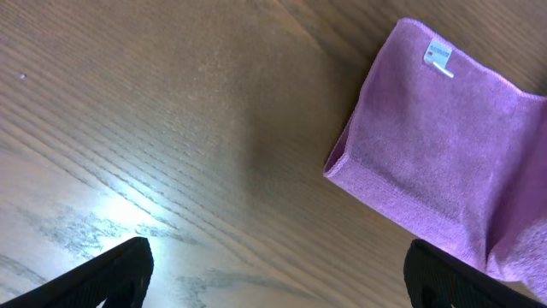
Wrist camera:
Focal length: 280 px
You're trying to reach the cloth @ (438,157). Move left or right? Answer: Right
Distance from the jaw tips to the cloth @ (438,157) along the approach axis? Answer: ~13.5 cm
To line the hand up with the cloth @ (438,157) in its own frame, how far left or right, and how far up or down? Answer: 13.6 cm right, 3.1 cm down
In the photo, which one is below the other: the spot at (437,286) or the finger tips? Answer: The spot at (437,286)
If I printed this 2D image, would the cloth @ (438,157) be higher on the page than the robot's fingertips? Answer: Yes
